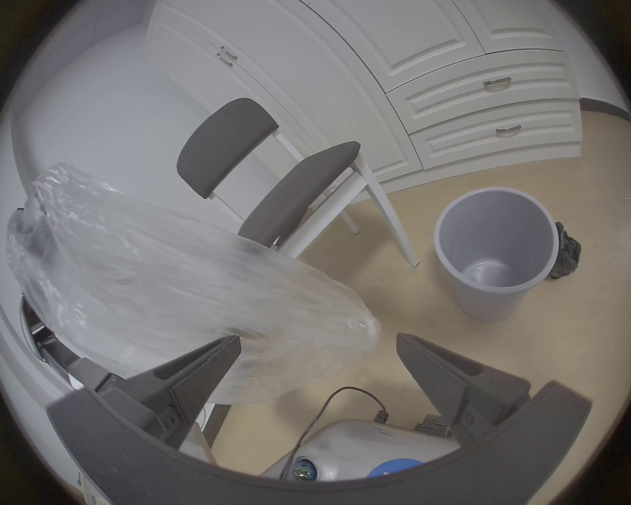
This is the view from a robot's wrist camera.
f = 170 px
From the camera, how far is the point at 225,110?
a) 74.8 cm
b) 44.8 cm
b) 44.8 cm
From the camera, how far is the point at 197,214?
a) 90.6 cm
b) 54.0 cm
a) 90.6 cm
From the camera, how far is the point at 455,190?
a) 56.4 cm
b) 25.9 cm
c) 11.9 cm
a) 56.4 cm
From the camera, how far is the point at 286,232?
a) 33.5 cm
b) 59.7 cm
a) 33.5 cm
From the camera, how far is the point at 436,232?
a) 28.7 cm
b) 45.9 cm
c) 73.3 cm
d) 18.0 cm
a) 28.7 cm
